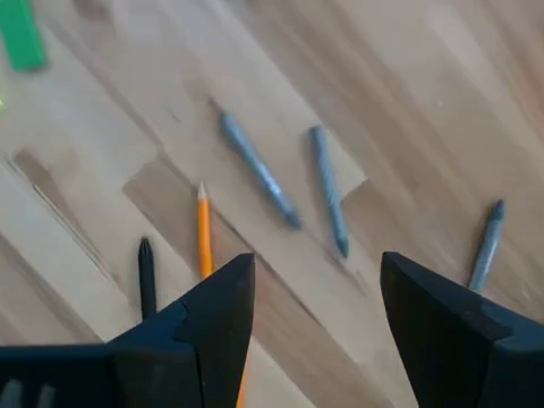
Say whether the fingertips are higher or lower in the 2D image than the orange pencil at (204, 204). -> Lower
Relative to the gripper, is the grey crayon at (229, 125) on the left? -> Yep
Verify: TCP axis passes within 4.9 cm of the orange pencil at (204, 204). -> Nope
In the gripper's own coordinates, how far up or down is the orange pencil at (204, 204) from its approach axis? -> Down 3.0 cm
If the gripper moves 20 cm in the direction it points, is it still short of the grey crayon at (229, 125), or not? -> Nope
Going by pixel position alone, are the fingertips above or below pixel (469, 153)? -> Below
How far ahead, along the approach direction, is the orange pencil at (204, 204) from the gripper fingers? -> 13.2 cm
